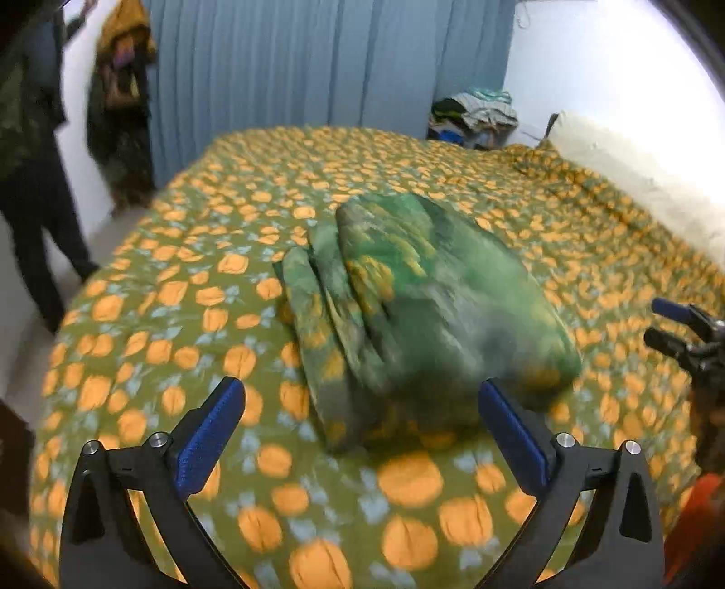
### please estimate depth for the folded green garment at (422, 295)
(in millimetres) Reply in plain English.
The folded green garment at (422, 295) sits 193 millimetres from the camera.

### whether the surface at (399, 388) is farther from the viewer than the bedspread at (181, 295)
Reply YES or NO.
NO

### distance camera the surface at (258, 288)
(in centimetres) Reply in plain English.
The depth of the surface at (258, 288) is 34.2 centimetres.

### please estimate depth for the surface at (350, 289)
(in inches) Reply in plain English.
In camera coordinates, the surface at (350, 289) has a depth of 9.0 inches.

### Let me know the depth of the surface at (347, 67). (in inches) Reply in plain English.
The camera is separated from the surface at (347, 67) by 58.8 inches.

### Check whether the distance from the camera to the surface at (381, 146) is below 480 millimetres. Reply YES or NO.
NO

